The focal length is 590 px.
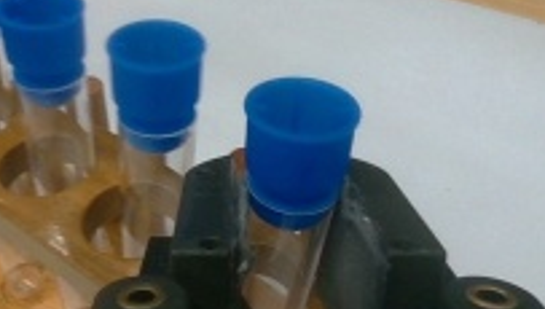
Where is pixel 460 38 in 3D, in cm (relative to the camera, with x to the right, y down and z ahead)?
(10.8, -6.6, 35.0)

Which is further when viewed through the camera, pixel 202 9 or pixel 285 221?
pixel 202 9

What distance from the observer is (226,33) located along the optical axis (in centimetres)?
35.0

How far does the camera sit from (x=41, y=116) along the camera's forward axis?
0.114m

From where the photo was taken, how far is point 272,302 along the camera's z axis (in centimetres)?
8.7

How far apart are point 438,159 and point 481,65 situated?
87 mm

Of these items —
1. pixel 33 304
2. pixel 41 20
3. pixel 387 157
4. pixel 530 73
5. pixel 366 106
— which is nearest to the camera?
pixel 41 20

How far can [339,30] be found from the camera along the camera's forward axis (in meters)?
0.356

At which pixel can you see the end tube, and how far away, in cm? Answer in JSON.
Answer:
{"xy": [288, 245], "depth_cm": 8.3}

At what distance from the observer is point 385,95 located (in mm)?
305

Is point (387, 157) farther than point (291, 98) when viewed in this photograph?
Yes

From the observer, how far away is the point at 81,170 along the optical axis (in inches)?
5.02

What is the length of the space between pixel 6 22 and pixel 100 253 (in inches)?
1.78

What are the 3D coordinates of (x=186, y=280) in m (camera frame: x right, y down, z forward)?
(-0.011, 0.016, 0.074)

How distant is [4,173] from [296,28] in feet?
0.821

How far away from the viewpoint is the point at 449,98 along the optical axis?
1.000ft

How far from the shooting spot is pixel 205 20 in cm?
36.3
